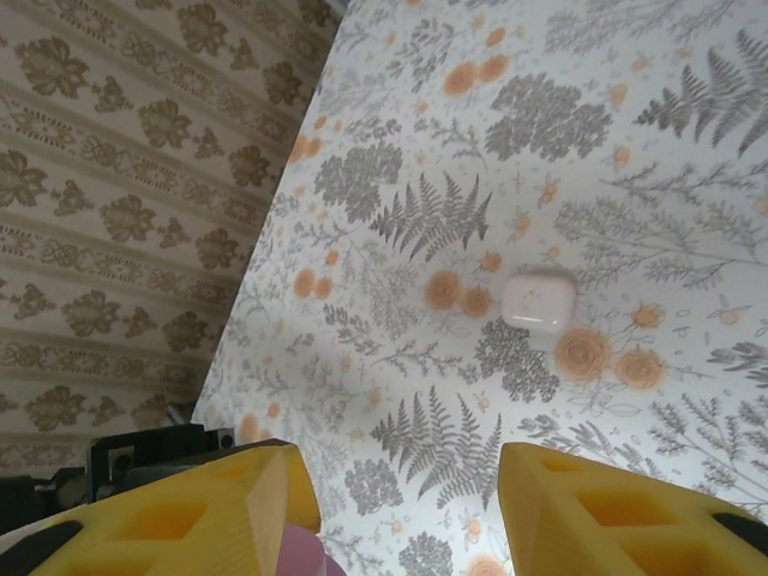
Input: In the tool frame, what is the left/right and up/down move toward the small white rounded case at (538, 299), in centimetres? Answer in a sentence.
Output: Move 12.0 centimetres right and 9.4 centimetres down.
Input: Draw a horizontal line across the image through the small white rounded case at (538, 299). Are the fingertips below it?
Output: Yes.
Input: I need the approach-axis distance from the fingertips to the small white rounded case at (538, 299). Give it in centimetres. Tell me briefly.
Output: About 26.2 centimetres along the axis.
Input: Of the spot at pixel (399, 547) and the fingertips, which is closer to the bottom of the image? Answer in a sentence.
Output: The spot at pixel (399, 547) is nearer the bottom of the image than the fingertips.
